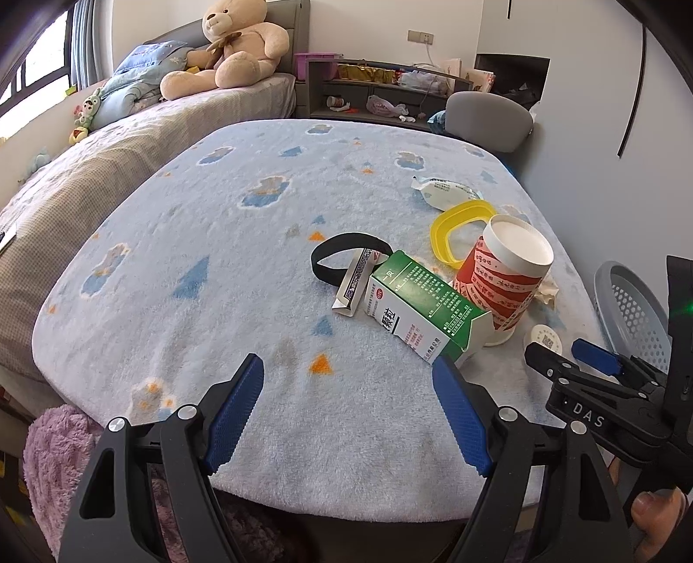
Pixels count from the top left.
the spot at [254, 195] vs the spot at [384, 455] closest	the spot at [384, 455]
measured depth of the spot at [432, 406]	6.0 in
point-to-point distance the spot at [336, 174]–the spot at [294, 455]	13.3 in
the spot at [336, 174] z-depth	14.0 in
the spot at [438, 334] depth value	6.0 in
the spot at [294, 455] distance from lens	5.0 in
